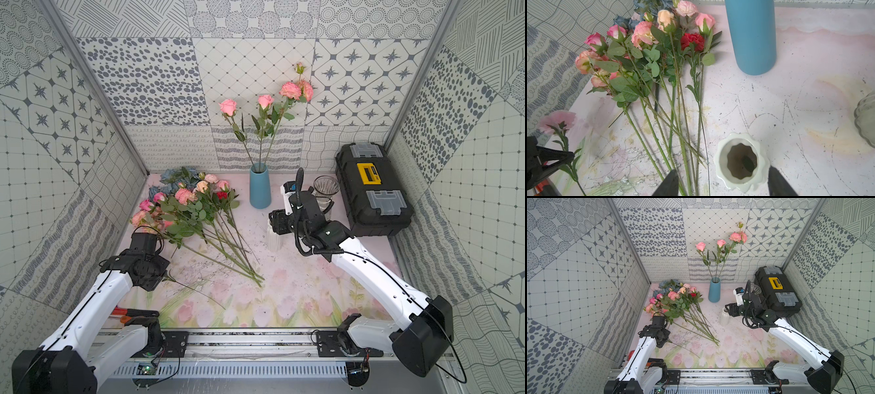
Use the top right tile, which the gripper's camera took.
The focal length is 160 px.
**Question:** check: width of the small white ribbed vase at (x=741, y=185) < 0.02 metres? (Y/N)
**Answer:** N.

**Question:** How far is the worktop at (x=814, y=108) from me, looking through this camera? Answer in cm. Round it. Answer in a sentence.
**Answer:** From the viewpoint of this photo, the worktop at (x=814, y=108) is 32 centimetres away.

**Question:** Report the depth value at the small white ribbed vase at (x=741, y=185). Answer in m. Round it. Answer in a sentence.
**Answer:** The distance from the camera to the small white ribbed vase at (x=741, y=185) is 0.15 metres.

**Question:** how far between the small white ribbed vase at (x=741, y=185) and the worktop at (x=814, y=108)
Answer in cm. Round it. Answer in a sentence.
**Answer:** As the crow flies, the small white ribbed vase at (x=741, y=185) to the worktop at (x=814, y=108) is 25 centimetres.

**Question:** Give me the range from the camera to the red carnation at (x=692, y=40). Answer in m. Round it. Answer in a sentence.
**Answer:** The red carnation at (x=692, y=40) sits 0.42 metres from the camera.

